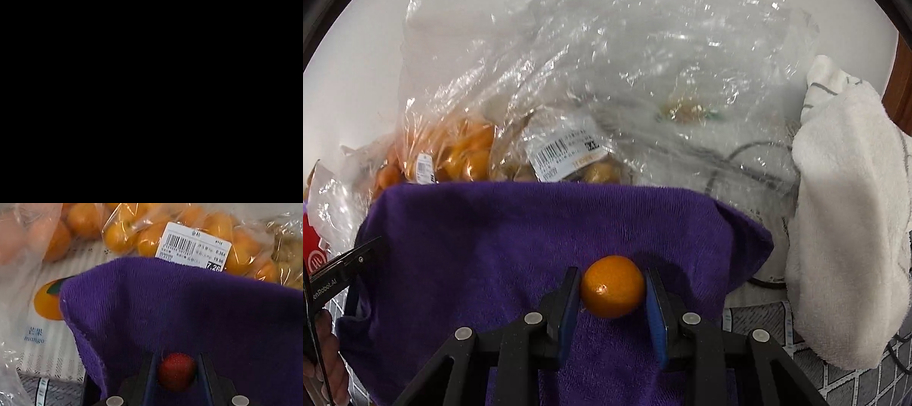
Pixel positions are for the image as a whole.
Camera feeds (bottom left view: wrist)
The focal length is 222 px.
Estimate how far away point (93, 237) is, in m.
0.19
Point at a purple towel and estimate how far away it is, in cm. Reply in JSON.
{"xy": [252, 333], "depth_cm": 16.4}
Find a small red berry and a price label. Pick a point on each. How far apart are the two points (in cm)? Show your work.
Small red berry: pixel (176, 370), depth: about 11.2 cm
Price label: pixel (194, 250), depth: about 17.7 cm
Gap in the image plane: about 7.9 cm
Depth gap = 17.7 - 11.2 = 6.5 cm
Total distance = sqrt(gap in the image plane^2 + depth gap^2) = sqrt(7.9^2 + 6.5^2) = 10.2 cm
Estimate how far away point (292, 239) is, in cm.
21.1
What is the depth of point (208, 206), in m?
0.20
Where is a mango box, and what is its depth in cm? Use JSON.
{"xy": [54, 319], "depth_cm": 14.7}
